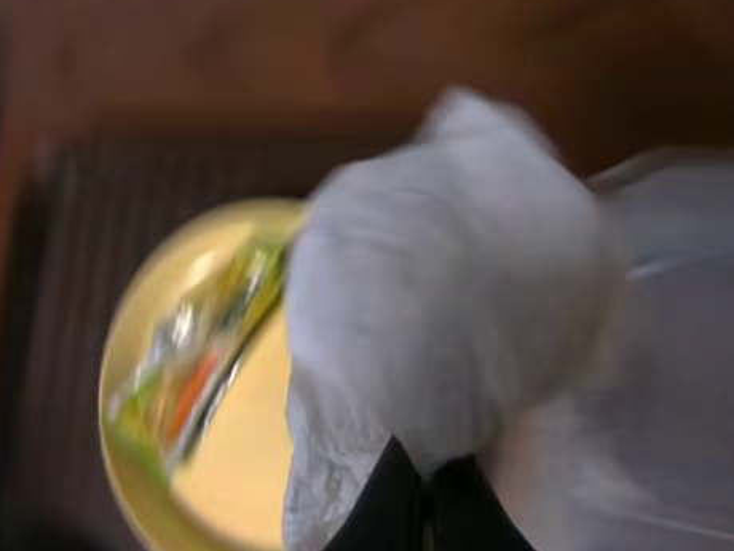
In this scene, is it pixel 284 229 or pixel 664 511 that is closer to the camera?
pixel 664 511

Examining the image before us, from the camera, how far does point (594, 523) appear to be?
208 millimetres

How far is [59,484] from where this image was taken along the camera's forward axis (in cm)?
31.8

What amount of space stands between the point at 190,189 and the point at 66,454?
0.563ft

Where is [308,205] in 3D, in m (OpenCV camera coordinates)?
(-0.030, -0.037, 0.276)

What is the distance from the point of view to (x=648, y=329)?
8.05 inches

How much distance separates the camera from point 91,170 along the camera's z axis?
1.085 feet

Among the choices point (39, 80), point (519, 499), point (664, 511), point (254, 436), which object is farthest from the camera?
point (39, 80)

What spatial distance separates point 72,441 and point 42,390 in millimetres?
38

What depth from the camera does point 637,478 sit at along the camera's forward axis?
200 millimetres

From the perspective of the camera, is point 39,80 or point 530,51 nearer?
point 530,51

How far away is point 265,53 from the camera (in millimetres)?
294

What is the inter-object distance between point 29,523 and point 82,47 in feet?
0.96

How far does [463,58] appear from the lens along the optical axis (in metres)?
0.25

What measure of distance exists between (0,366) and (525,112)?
1.135 ft

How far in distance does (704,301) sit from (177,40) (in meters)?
0.31

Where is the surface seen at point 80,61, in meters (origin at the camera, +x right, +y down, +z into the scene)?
(-0.179, -0.135, 0.343)

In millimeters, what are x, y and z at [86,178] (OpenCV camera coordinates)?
(-169, -59, 332)

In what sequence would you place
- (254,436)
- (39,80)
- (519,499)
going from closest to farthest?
(519,499), (254,436), (39,80)

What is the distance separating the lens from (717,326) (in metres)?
0.20

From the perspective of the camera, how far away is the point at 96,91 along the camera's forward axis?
1.102ft

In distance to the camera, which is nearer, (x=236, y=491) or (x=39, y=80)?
(x=236, y=491)

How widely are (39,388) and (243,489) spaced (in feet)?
0.50
